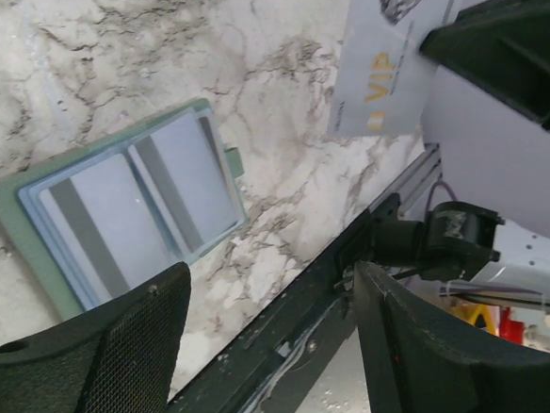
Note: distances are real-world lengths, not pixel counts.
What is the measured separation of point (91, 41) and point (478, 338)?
0.25 m

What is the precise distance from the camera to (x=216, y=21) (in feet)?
1.04

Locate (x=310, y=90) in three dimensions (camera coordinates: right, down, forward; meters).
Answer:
(0.037, -0.120, 0.426)

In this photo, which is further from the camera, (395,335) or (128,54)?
(128,54)

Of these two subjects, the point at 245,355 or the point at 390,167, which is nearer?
the point at 245,355

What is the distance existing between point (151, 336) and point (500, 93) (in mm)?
205

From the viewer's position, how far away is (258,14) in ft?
1.17

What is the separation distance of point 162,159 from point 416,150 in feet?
1.75

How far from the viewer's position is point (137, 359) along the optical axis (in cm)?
9.8

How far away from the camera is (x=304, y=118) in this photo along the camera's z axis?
0.42 meters

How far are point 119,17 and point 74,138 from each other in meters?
0.08

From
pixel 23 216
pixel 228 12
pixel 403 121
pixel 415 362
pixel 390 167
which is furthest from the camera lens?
pixel 390 167

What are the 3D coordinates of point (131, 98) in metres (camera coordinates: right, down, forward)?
(-0.090, -0.068, 0.262)

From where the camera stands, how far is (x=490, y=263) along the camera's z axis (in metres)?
0.43

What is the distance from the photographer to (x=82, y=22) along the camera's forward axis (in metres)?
0.24

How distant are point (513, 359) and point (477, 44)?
0.604ft

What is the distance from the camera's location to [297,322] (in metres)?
0.42

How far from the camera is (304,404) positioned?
426 mm

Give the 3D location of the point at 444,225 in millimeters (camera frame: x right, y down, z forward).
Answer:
(195, 22, 459)

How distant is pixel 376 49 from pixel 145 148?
0.485 feet

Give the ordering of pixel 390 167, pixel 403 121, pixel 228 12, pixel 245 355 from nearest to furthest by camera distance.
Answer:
pixel 403 121 → pixel 228 12 → pixel 245 355 → pixel 390 167

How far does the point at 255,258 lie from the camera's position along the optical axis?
36.1 cm

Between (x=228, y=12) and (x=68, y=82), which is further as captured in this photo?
(x=228, y=12)
